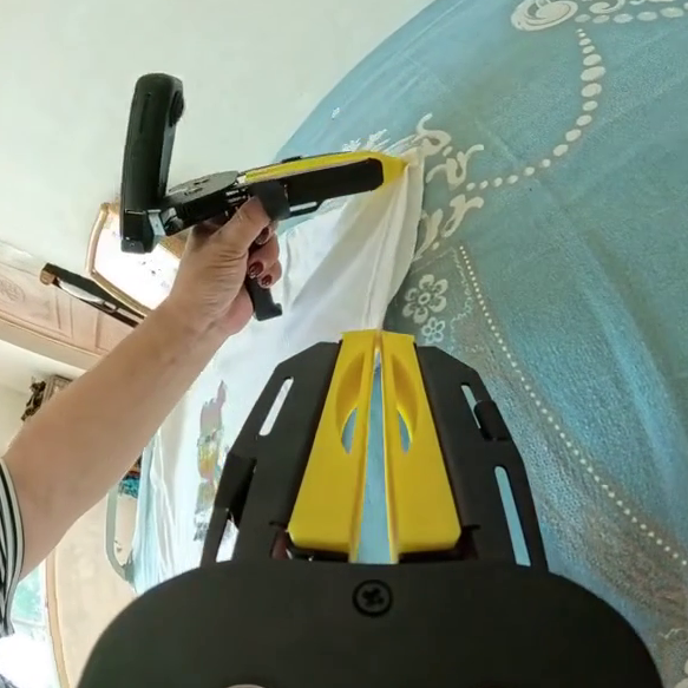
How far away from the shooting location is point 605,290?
0.121 m

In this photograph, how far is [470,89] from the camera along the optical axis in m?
0.239

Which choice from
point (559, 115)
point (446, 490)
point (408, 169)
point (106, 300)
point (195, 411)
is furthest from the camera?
point (106, 300)

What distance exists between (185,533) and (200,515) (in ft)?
0.250

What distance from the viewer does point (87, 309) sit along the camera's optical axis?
1.278 m

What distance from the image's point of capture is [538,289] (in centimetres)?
15.0

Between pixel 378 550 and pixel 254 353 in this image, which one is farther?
pixel 254 353

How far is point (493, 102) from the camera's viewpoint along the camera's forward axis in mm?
212

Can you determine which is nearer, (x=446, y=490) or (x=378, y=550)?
(x=446, y=490)

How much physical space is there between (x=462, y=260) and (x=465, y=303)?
3.2 cm

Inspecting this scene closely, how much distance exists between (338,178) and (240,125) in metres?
0.552

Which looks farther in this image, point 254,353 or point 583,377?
point 254,353

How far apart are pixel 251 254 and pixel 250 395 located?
0.606ft

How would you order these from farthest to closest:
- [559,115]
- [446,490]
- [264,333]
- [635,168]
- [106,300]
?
[106,300] > [264,333] > [559,115] > [635,168] > [446,490]

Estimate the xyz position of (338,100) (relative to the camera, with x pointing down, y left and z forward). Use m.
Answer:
(-0.415, 0.018, 0.481)

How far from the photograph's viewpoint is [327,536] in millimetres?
60

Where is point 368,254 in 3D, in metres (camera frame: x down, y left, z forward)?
(-0.077, -0.020, 0.276)

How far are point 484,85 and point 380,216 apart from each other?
159 mm

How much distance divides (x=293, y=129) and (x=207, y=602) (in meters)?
0.755

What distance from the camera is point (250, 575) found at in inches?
1.88

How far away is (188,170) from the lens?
68.2 cm

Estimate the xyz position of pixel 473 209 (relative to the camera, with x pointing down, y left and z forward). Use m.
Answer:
(-0.091, -0.086, 0.201)

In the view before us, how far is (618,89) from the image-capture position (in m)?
0.124
